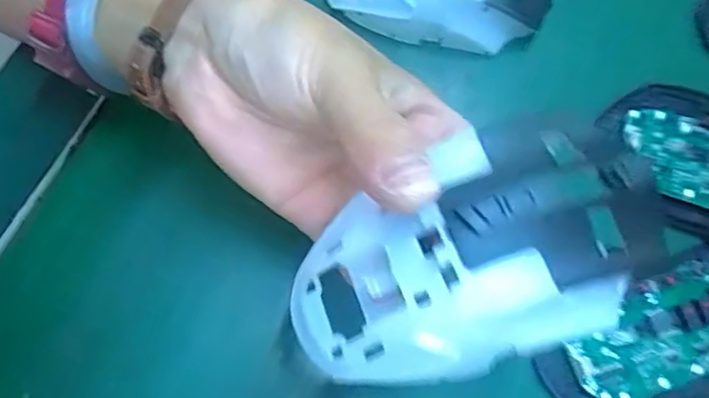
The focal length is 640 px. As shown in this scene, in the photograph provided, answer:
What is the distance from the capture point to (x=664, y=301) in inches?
11.49

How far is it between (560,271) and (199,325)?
18.8 cm

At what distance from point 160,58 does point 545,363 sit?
0.669 feet

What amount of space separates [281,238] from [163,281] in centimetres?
6.1

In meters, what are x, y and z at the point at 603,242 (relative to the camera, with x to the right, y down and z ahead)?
(0.070, 0.012, 0.181)

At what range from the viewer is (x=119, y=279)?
0.299m

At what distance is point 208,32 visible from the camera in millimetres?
210

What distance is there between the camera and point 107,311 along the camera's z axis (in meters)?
0.299

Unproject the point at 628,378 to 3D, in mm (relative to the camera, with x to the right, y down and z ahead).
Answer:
(120, 79, 283)

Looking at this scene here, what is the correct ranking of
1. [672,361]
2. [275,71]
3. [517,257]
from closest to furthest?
[517,257] → [275,71] → [672,361]

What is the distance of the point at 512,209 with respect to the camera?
0.177 metres

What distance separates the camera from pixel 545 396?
28.4cm

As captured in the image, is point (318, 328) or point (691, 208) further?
point (691, 208)

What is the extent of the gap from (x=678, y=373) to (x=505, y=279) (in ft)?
0.526

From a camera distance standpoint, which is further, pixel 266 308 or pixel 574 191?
pixel 266 308

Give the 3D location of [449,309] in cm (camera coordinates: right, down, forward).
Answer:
(2.7, 3.1, 18.0)

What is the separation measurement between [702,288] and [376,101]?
199 mm

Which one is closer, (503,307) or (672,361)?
(503,307)

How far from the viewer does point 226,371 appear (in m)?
0.306

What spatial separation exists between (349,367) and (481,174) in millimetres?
73

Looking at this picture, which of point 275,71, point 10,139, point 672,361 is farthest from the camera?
point 10,139

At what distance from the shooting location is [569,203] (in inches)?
7.12

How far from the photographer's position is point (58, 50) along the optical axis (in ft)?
0.828
